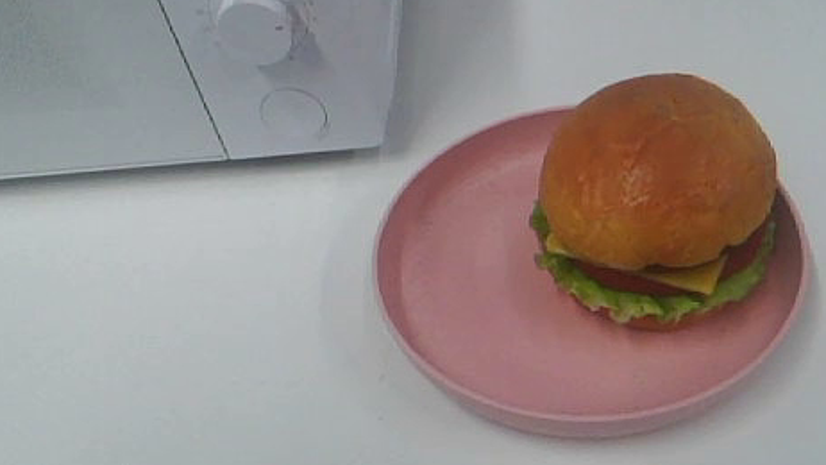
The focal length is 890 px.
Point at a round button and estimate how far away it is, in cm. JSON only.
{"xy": [294, 115], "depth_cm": 49.6}
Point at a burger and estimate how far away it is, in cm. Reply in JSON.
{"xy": [651, 219], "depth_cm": 36.5}
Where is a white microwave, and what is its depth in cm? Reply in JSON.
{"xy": [75, 45], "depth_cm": 45.9}
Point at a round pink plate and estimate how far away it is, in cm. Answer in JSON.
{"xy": [478, 317], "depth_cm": 44.2}
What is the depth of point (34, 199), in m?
0.54
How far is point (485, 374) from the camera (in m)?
0.42
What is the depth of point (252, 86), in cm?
48.0
